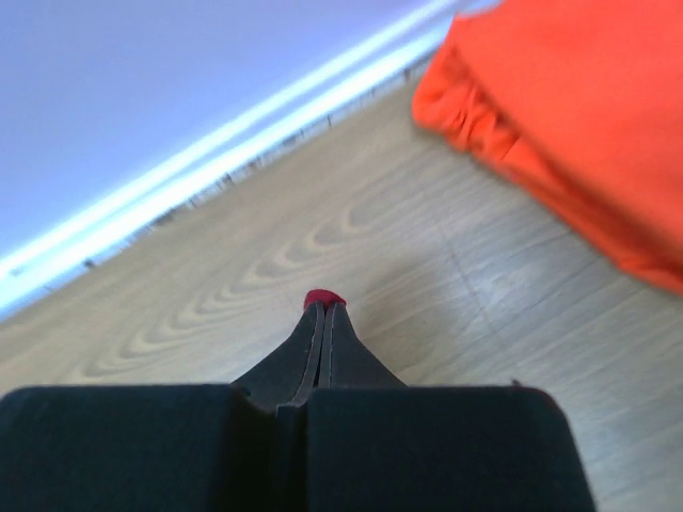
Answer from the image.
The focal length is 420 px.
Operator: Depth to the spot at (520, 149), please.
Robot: roughly 217 millimeters
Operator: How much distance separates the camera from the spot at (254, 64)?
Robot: roughly 236 millimeters
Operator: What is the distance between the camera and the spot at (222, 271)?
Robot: roughly 264 millimeters
